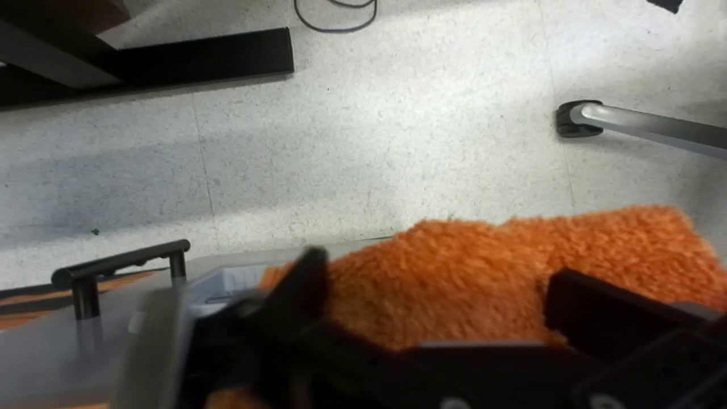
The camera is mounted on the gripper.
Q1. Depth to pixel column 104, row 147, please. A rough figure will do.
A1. 0.71 meters

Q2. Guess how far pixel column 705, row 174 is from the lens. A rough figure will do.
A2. 0.72 meters

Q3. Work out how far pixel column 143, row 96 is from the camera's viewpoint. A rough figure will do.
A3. 0.71 meters

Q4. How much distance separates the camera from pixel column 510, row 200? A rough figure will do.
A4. 0.72 meters

